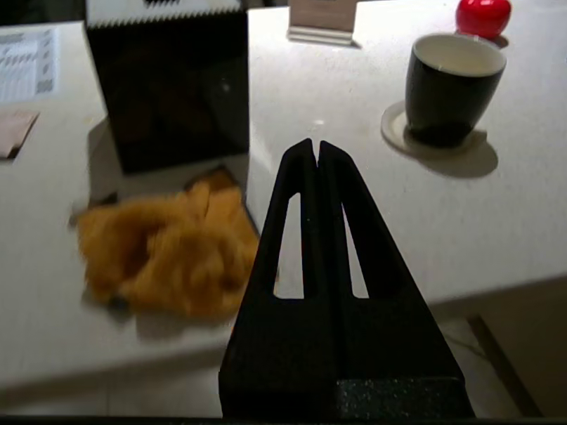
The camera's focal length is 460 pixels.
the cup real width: 86 millimetres
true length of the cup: 121 millimetres
